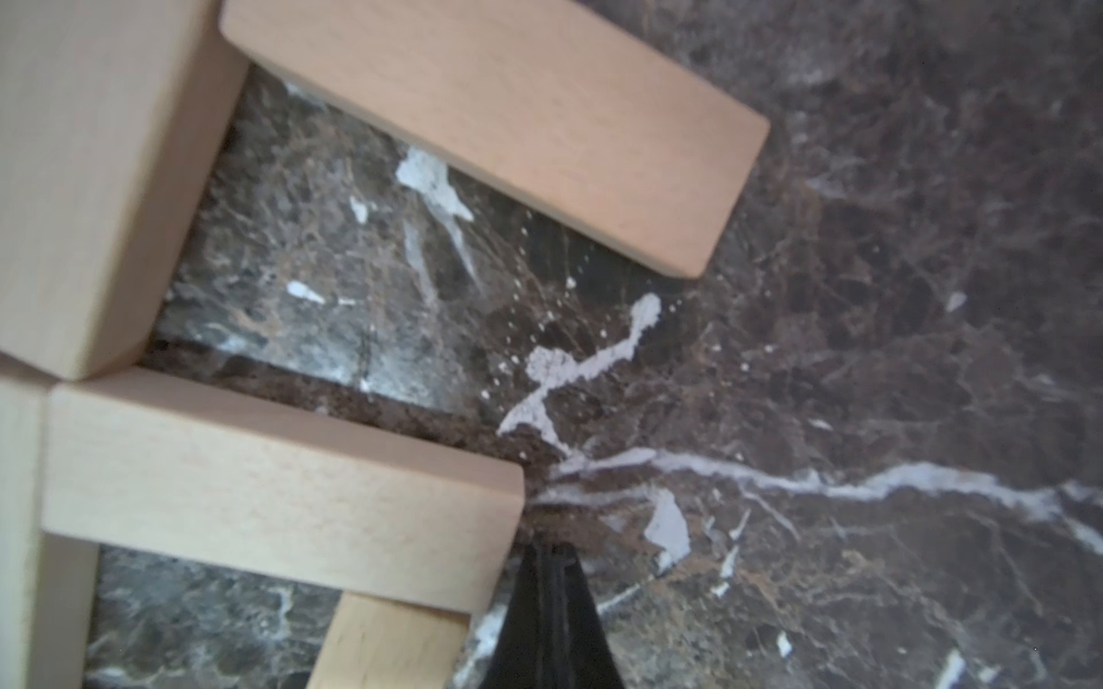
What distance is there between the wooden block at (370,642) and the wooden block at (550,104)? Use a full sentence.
The wooden block at (370,642) and the wooden block at (550,104) sit about 110 mm from each other.
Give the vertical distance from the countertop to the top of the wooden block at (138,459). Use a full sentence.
Measured up from the countertop, the highest point of the wooden block at (138,459) is at 16 mm.
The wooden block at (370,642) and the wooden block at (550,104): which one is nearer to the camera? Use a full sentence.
Of the wooden block at (370,642) and the wooden block at (550,104), the shallower in depth is the wooden block at (550,104).
